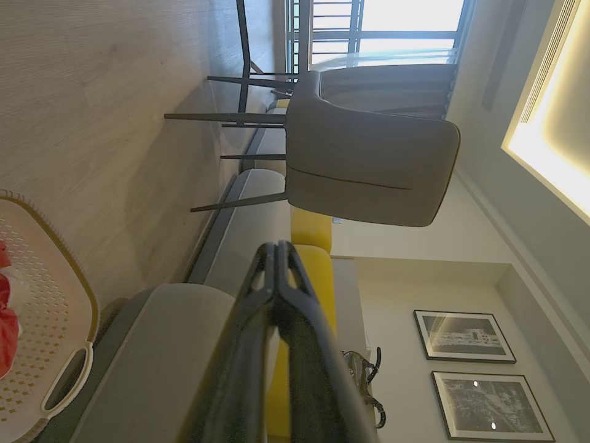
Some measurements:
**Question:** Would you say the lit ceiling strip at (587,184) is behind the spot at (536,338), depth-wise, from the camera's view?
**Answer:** No

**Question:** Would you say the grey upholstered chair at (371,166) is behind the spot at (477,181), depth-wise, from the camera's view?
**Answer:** No

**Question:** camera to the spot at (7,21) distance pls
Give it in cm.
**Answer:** Around 44.2 centimetres

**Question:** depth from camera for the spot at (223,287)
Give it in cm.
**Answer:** Around 109.5 centimetres

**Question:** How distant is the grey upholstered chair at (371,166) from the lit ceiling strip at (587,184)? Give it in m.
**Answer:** Around 2.119 metres

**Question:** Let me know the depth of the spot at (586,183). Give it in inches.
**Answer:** Around 82.6 inches

